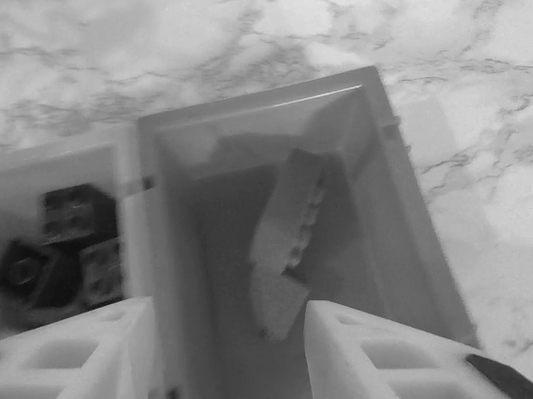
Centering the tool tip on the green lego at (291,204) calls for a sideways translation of 30mm right.
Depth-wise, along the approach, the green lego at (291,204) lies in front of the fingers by 96mm.
